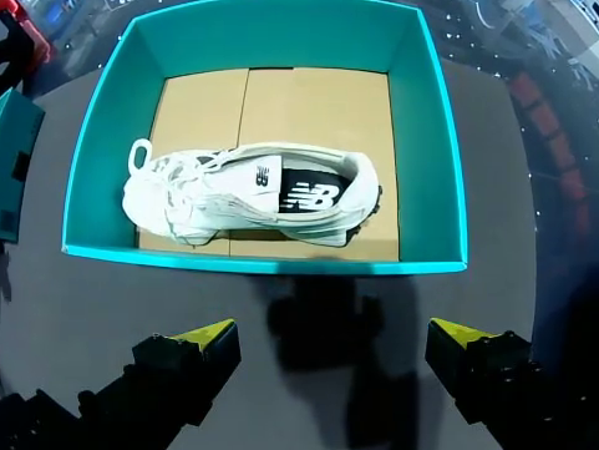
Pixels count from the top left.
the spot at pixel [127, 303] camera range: 309 mm.
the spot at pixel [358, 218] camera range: 232 mm.
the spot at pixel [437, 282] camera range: 312 mm.
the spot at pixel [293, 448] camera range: 278 mm.
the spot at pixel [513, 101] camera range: 358 mm.
